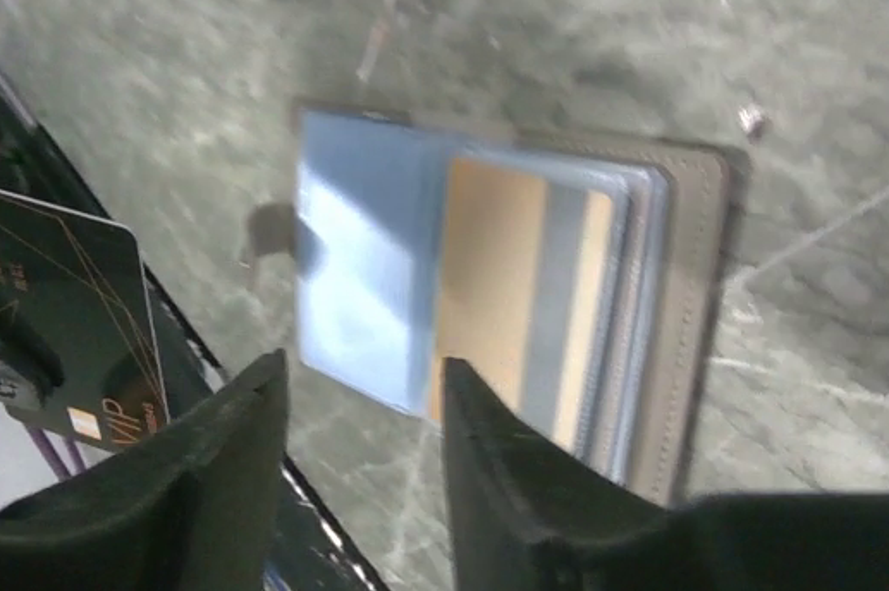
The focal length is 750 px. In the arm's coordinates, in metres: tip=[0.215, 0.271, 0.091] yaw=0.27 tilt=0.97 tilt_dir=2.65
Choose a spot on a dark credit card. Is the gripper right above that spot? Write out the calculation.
Dark credit card: at (45, 263)
Spot straight below the gripper: (566, 300)
Offset right in the image ≈ -0.064 m
Offset up in the image ≈ 0.017 m
Image right, in the arm's axes = (cos(yaw), sin(yaw)) = (cos(0.27), sin(0.27)) = (0.964, 0.267)
Image up, in the arm's axes = (-sin(yaw), cos(yaw)) = (-0.267, 0.964)
Move = offset right · image right + offset up · image up = -0.064 · (0.964, 0.267) + 0.017 · (-0.267, 0.964) = (-0.066, -0.001) m
Target = tip + move = (0.215, 0.271) + (-0.066, -0.001) = (0.149, 0.270) m
Distance to move = √((-0.066)² + (-0.001)²) = 0.066 m
Lined up (within 0.02 m)? 0.066 ≥ 0.02, so no
